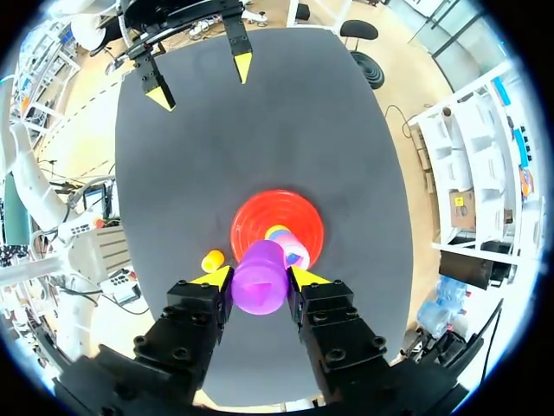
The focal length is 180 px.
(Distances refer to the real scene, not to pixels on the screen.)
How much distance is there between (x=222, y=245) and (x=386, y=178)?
38.2 cm

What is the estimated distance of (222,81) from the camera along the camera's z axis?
0.345m

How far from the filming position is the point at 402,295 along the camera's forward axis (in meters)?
0.343

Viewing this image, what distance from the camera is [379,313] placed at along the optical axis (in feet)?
1.118

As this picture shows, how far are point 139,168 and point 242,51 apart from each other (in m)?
0.333

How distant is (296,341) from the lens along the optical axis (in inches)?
13.10

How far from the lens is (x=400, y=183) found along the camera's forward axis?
35.0 cm

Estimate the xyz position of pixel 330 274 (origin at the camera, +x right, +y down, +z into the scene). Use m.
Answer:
(0.131, 0.148, 0.341)

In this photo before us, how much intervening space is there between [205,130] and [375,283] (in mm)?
509

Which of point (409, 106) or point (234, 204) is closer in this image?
point (234, 204)

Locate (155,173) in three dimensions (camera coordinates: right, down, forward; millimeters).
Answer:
(-236, -61, 335)

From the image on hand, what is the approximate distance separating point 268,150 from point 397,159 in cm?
31.4

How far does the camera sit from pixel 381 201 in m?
0.348

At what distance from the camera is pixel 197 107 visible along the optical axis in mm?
342

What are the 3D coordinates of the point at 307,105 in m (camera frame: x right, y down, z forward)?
(0.089, -0.210, 0.350)

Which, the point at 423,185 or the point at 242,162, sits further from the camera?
the point at 423,185

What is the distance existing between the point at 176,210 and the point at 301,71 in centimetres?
42.3

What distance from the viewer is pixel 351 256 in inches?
13.52

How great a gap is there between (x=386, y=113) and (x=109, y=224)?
205.5 centimetres

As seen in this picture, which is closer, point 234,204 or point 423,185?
point 234,204

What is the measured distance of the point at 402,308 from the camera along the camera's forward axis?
34.2 cm
